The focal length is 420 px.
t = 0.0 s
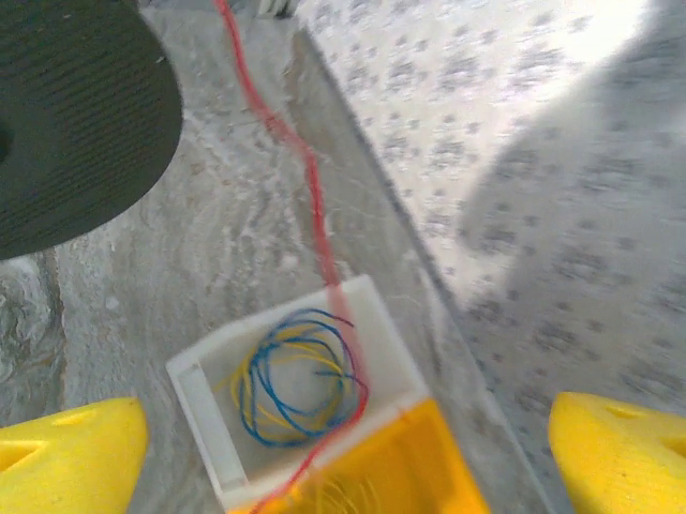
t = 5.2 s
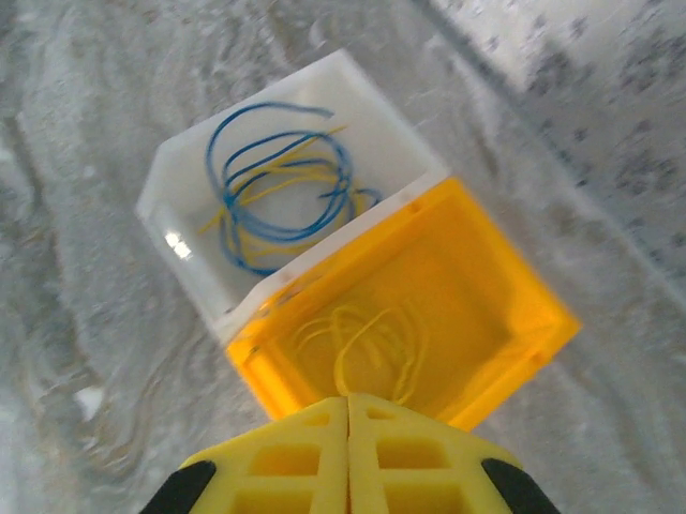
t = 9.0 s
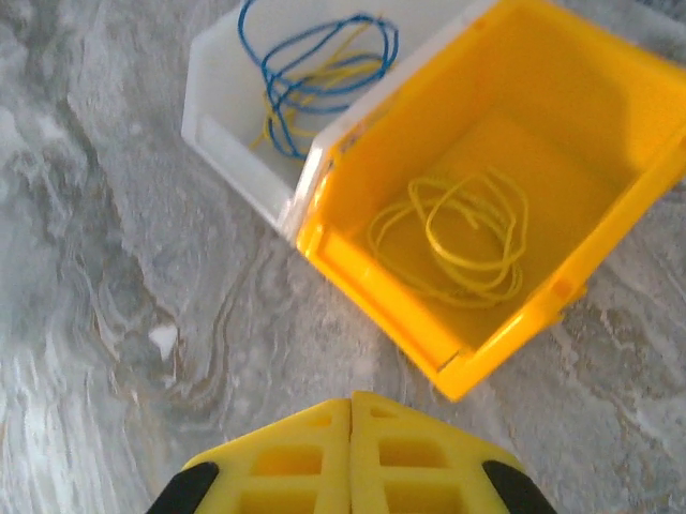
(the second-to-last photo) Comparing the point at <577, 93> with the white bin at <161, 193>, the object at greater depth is the point at <577, 93>.
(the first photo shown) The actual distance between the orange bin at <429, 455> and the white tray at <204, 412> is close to 8 inches.
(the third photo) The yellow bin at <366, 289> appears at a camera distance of 9 inches.
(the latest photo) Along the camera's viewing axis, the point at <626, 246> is 10 inches out.
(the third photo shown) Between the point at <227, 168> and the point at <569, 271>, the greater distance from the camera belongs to the point at <227, 168>.
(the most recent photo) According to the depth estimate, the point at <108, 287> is 11 inches from the camera.
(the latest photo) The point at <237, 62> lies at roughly 10 inches from the camera.
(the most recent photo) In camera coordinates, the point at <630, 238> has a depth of 10 inches.
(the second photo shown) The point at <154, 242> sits 13 inches from the camera.
